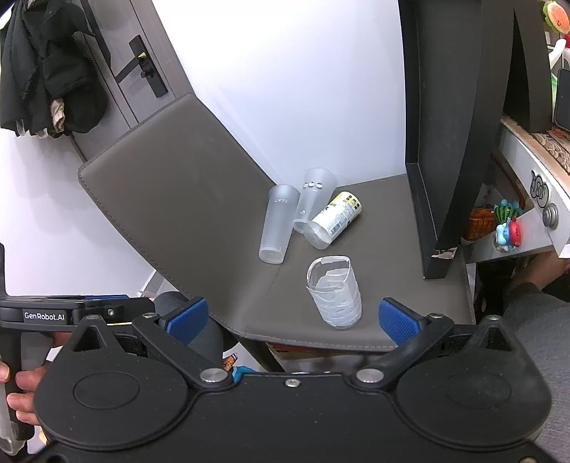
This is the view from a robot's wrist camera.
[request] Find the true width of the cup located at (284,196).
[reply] about 0.055m
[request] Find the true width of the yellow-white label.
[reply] about 0.050m
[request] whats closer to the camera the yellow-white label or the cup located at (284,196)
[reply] the yellow-white label
